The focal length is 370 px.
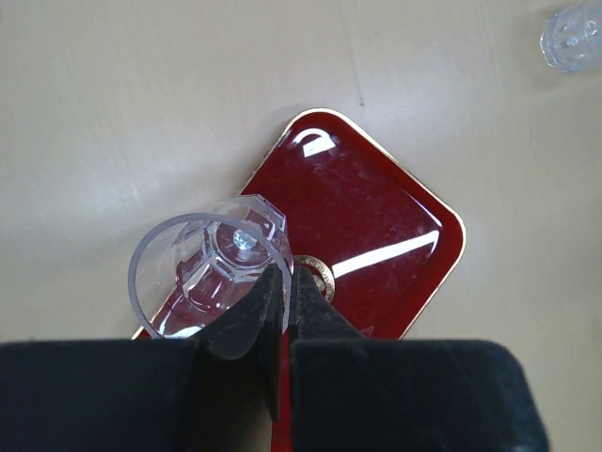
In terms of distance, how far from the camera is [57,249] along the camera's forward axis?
0.243 meters

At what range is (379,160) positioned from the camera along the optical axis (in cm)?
26.5

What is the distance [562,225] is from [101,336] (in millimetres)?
379

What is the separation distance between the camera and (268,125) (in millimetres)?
256

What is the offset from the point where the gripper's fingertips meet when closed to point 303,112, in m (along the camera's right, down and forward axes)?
(0.006, -0.094, 0.093)

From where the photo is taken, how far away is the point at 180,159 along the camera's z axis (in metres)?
0.249

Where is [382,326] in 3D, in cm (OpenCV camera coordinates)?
(6.2, 7.5, 29.1)

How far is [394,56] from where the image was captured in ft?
0.872

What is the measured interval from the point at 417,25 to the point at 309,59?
0.277ft

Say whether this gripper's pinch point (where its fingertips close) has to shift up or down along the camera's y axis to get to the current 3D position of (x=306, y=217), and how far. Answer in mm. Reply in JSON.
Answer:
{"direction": "up", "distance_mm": 26}

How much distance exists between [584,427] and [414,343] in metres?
0.450

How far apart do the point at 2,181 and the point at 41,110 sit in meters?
0.051

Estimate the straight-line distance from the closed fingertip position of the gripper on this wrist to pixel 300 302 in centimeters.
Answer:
4.9

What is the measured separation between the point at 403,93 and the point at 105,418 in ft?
0.929

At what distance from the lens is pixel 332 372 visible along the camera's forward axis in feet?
0.104

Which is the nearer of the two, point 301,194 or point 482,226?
point 301,194

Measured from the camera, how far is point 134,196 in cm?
24.7

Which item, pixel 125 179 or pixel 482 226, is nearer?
pixel 125 179

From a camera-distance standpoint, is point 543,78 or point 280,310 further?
point 543,78

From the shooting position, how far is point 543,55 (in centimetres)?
28.8

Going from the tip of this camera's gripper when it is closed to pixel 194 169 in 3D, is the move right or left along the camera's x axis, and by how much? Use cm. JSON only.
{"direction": "left", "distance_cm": 6.9}

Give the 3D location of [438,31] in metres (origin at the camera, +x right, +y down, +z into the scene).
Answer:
(0.100, -0.147, 0.269)

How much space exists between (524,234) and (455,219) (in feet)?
0.259

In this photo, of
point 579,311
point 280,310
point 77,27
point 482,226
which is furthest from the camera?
point 579,311

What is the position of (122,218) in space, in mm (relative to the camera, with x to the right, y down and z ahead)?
(-122, -9, 248)

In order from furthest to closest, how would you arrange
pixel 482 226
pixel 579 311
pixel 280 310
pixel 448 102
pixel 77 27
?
pixel 579 311 > pixel 482 226 > pixel 448 102 > pixel 77 27 > pixel 280 310

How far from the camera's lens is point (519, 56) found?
0.933ft
